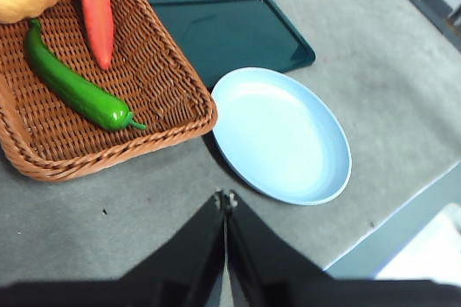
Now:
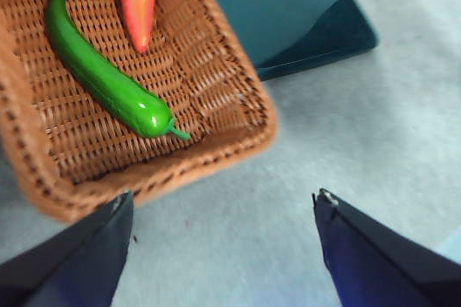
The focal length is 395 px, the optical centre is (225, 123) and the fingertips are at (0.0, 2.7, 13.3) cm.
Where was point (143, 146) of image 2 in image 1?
[108, 138]
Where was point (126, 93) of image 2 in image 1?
[91, 95]
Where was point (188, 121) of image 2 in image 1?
[146, 121]
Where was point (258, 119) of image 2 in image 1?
[202, 110]
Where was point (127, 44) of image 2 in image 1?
[92, 65]
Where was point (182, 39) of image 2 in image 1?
[138, 57]
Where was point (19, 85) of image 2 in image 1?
[4, 93]
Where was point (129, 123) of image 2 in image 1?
[94, 118]
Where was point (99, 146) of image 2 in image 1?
[72, 140]
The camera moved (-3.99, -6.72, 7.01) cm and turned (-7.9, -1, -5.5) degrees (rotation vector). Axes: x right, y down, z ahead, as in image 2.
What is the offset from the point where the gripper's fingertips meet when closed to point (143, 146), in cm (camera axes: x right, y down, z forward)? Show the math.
In image 1: (108, 138)
Lens distortion: small
With the camera's turn undone = (108, 138) rotated by (7.9, 1, 5.5) degrees = (116, 73)
Parallax in y = 73 - 146 = -73 px
Pixels from centre = 73 - 123 = -50 px
Depth = (focal length * move down - pixels from centre * move ahead) / parallax = (395 * (-6.72) - (-50) * 7.01) / (-73) = (-2654.4 - (-350.5)) / (-73) = -2303.9 / (-73) = 31.6 cm
Right of the camera = (x - centre x) * depth / focal length = (143 - 225) * 31.6 / 395 = -6.6 cm
Down from the camera = (y - centre y) * depth / focal length = (146 - 123) * 31.6 / 395 = 1.8 cm
From the fingertips = (right, down, depth) - fingertips = (-6.6, 1.8, 31.6) - (0.0, 2.7, 13.3) = (-6.6, -0.9, 18.3) cm
Between the fingers? no
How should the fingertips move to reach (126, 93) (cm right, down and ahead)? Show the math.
In image 1: (91, 95)
Lens distortion: small
With the camera's turn undone = (91, 95) rotated by (7.9, 1, 5.5) degrees = (102, 27)
Parallax in y = 27 - 93 = -66 px
Pixels from centre = 27 - 123 = -96 px
Depth = (focal length * move down - pixels from centre * move ahead) / parallax = (395 * (-6.72) - (-96) * 7.01) / (-66) = (-2654.4 - (-672.96)) / (-66) = -1981.44 / (-66) = 30.0 cm
Right of the camera = (x - centre x) * depth / focal length = (126 - 225) * 30.0 / 395 = -7.5 cm
Down from the camera = (y - centre y) * depth / focal length = (93 - 123) * 30.0 / 395 = -2.3 cm
From the fingertips = (right, down, depth) - fingertips = (-7.5, -2.3, 30.0) - (0.0, 2.7, 13.3) = (-7.5, -5.0, 16.7) cm
Between the fingers? no
